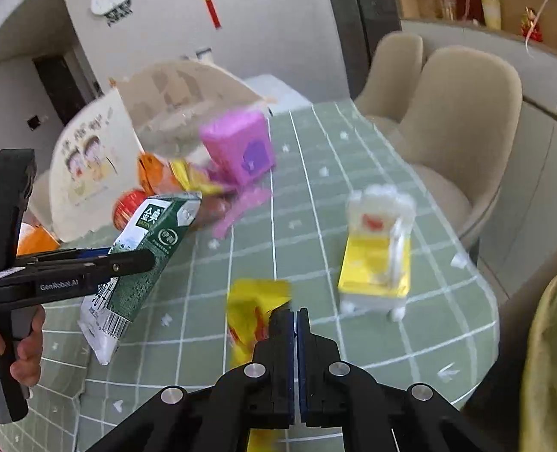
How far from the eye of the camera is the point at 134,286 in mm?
193

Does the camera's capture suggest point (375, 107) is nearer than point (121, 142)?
No

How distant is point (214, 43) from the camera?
1515 mm

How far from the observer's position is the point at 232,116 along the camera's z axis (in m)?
0.348

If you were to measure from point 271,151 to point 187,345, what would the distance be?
0.279m

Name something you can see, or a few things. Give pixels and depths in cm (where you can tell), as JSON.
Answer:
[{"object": "yellow snack wrapper", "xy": [253, 311]}, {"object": "pink box", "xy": [240, 148], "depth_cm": 33.6}]

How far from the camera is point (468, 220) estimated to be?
0.553m

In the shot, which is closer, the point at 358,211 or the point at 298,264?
the point at 358,211

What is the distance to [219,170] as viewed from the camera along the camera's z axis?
1.229ft

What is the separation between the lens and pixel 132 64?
57.01 inches

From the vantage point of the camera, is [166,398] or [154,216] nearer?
[166,398]

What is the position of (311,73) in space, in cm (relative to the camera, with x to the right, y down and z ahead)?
(23.8, -118.3, 178.5)

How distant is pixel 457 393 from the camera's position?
12.7 centimetres

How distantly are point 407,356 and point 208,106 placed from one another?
685 millimetres

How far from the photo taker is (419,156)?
830mm

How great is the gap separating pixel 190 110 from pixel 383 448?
764mm

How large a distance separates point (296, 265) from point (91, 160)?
1.593 ft

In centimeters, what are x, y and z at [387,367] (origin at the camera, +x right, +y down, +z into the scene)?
(7.9, 10.2, 16.0)
